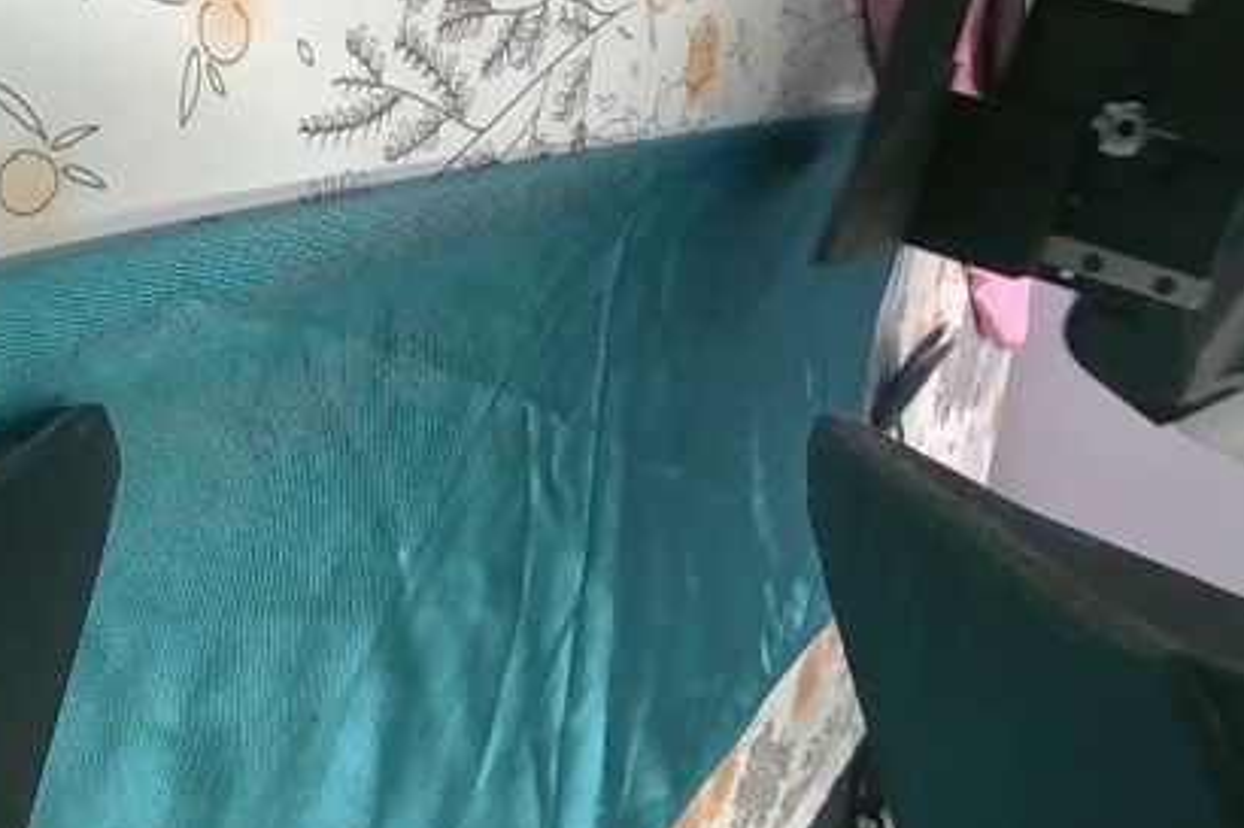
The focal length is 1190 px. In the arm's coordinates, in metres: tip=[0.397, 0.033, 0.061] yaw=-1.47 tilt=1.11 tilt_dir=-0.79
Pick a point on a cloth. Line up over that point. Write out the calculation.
Cloth: at (462, 580)
Going straight down, the gripper lands at: (212, 376)
Offset right in the image ≈ 0.068 m
Offset up in the image ≈ -0.065 m
Image right, in the arm's axes = (cos(yaw), sin(yaw)) = (cos(-1.47), sin(-1.47)) = (0.101, -0.995)
Image up, in the arm's axes = (-sin(yaw), cos(yaw)) = (0.995, 0.101)
Move = offset right · image right + offset up · image up = 0.068 · (0.101, -0.995) + (-0.065) · (0.995, 0.101) = (-0.058, -0.074) m
Target = tip + move = (0.397, 0.033) + (-0.058, -0.074) = (0.339, -0.041) m
Length of the move = √((-0.058)² + (-0.074)²) = 0.094 m
Lined up already (within 0.02 m)? 0.094 ≥ 0.02, so no
